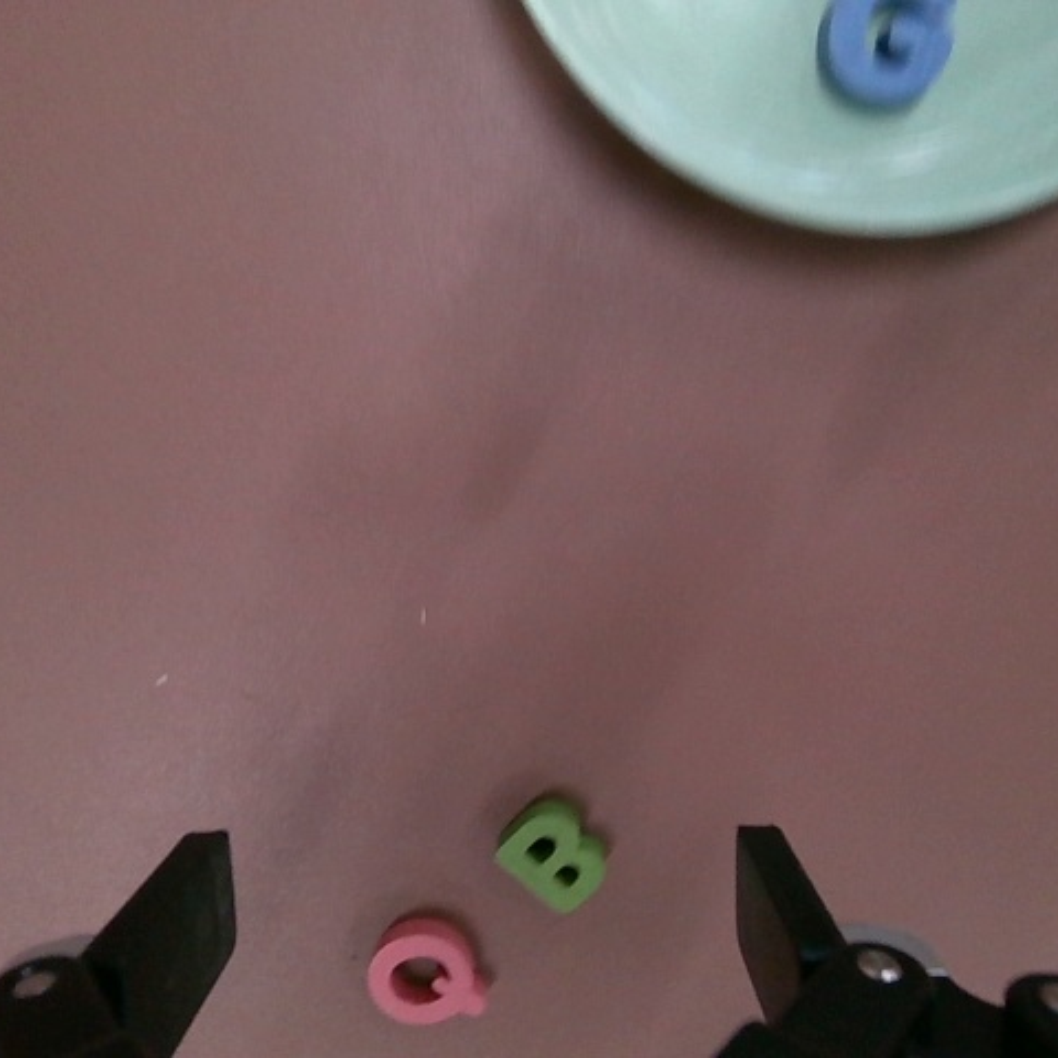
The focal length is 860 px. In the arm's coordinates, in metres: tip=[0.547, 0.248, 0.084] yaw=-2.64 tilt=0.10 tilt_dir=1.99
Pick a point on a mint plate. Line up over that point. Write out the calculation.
Mint plate: pixel (757, 133)
Where the gripper would land: (502, 675)
Error right in the picture ~ 0.066 m
Error up in the picture ~ 0.143 m
Picture right, in the arm's axes = (cos(yaw), sin(yaw)) = (cos(-2.64), sin(-2.64)) = (-0.877, -0.481)
Picture up, in the arm's axes = (-sin(yaw), cos(yaw)) = (0.481, -0.877)
Move = error right * picture right + error up * picture up = 0.066 * (-0.877, -0.481) + 0.143 * (0.481, -0.877) = (0.011, -0.157) m
New position = tip + move = (0.547, 0.248) + (0.011, -0.157) = (0.558, 0.091) m
Length of the move = sqrt(0.011**2 + (-0.157)**2) = 0.157 m
Lined up before the move (within 0.02 m)? 0.157 >= 0.02, so no
